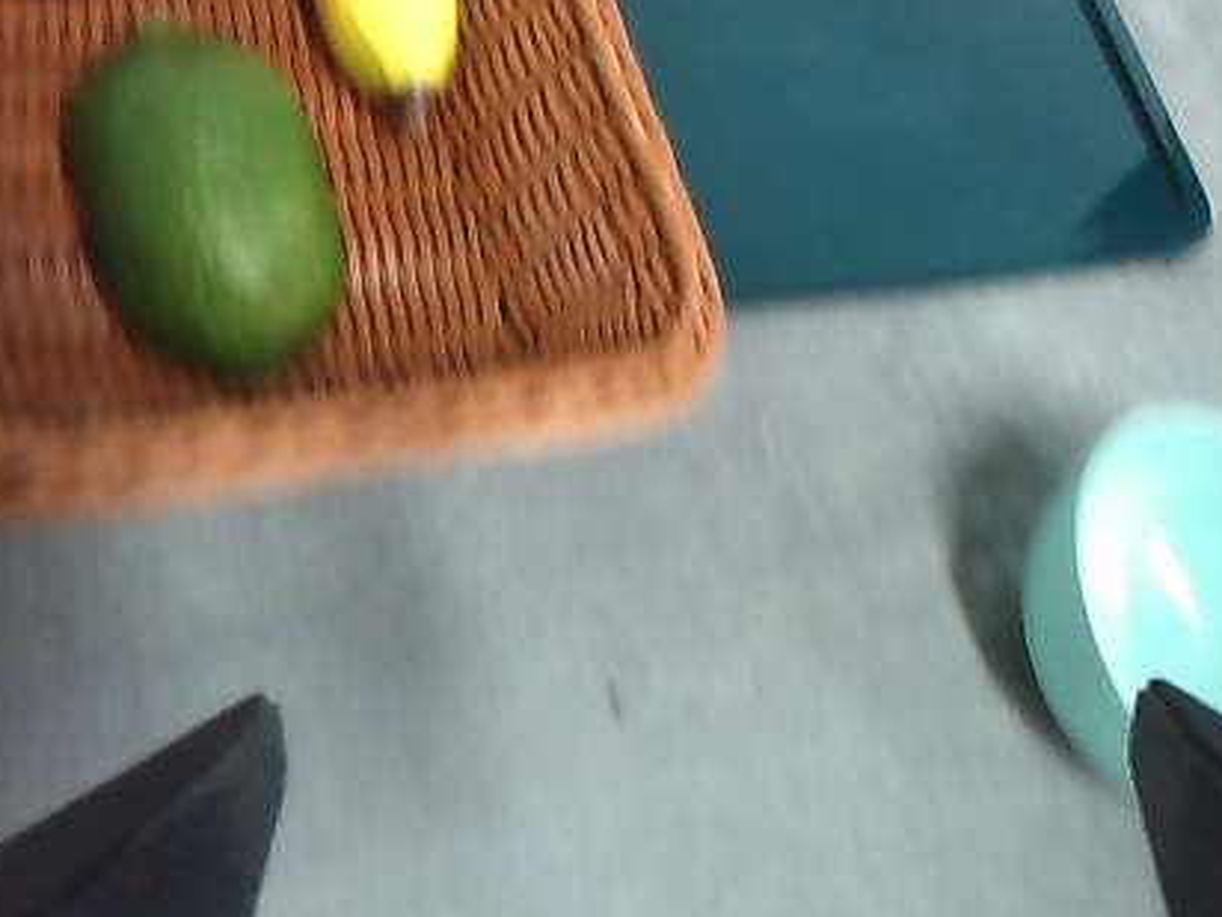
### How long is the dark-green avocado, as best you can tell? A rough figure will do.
about 8cm

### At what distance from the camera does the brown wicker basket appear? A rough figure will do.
about 36cm

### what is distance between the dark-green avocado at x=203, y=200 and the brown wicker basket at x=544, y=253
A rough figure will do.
about 10cm

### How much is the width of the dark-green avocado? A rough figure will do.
about 5cm

